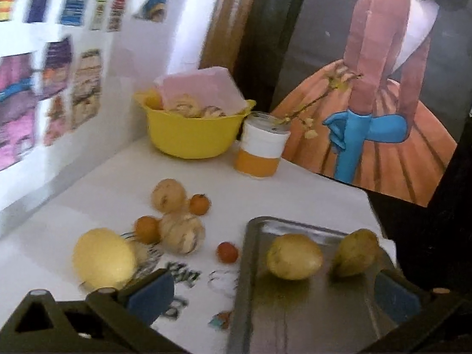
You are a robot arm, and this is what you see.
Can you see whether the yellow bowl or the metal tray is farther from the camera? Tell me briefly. The yellow bowl is more distant.
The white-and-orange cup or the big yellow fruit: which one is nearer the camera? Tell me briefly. Going with the big yellow fruit.
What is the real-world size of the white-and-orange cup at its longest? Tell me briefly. About 4.5 inches, I think.
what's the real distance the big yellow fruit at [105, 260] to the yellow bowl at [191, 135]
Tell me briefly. Looks like 11.9 inches.
